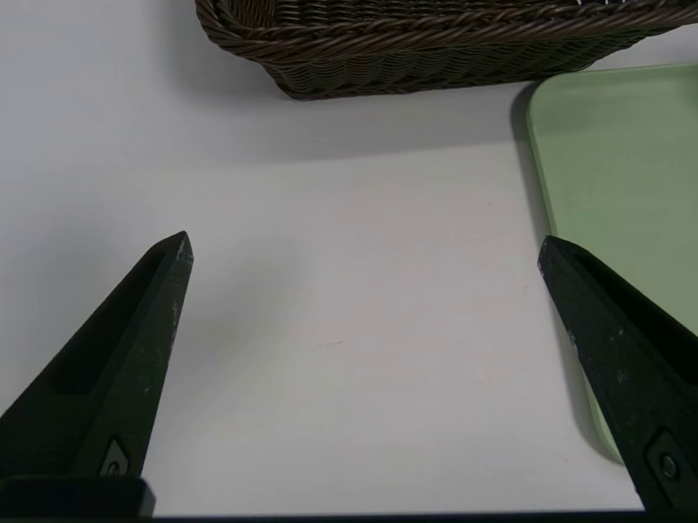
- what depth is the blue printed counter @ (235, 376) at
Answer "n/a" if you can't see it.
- n/a
